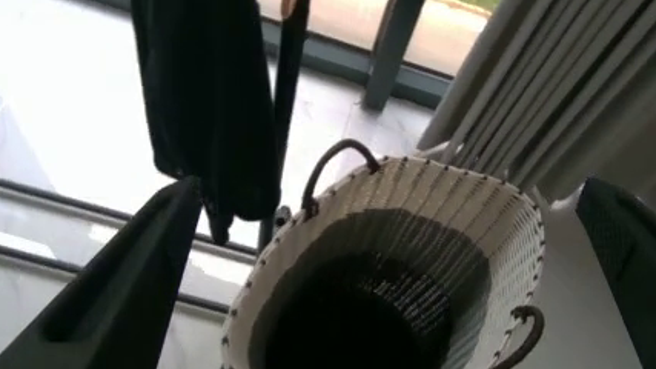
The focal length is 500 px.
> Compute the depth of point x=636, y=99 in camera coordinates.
It's 133 centimetres away.
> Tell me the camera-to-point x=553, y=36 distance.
I'd say 125 centimetres.
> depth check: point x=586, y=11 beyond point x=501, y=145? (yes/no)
No.
